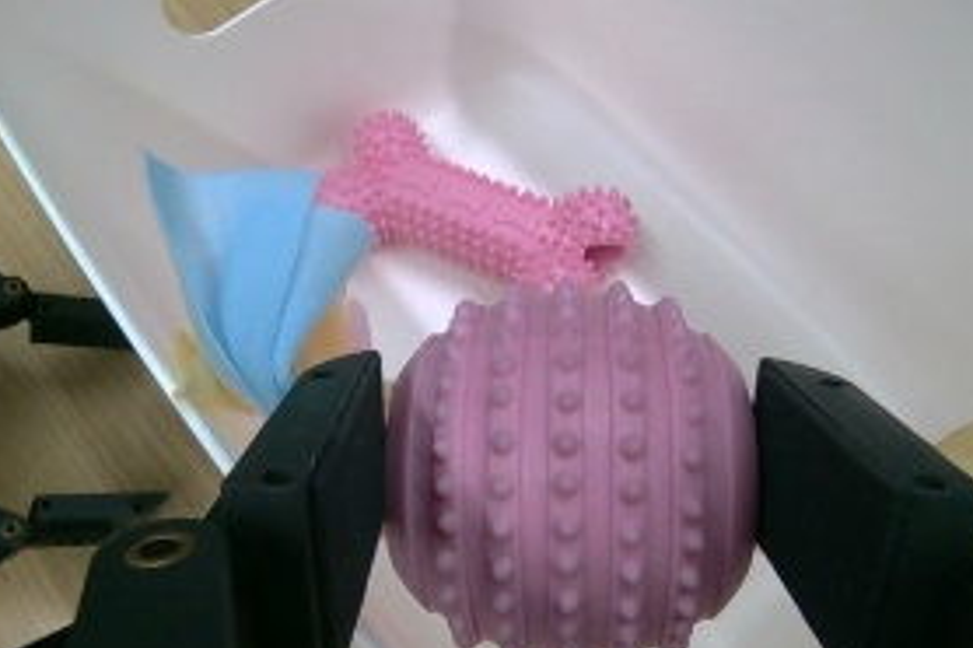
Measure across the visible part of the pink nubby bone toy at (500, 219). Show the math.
Physical size ≈ 10.8 cm
Endpoints: (341, 162), (618, 262)
Size in the image = sqrt((618 - 341)^2 + (262 - 162)^2) = 294 px
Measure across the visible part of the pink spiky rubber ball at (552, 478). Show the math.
Physical size ≈ 4.6 cm
Endpoints: (386, 478), (754, 478)
Size in the image = 754 - 386 = 368 px
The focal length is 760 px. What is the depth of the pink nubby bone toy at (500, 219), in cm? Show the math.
Depth = focal length * physical size / size in the image = 760 * 10.8 / 294 = 27.9 cm
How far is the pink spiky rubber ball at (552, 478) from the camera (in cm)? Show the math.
Depth = focal length * physical size / size in the image = 760 * 4.6 / 368 = 9.5 cm
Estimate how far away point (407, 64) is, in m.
0.29
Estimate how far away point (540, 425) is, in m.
0.09
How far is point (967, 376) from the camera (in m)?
0.23
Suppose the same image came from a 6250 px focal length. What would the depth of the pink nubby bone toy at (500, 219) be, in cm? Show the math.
Depth = focal length * physical size / size in the image = 6250 * 10.8 / 294 = 229.6 cm
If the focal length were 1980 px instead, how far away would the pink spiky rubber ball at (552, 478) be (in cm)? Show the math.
Depth = focal length * physical size / size in the image = 1980 * 4.6 / 368 = 24.8 cm
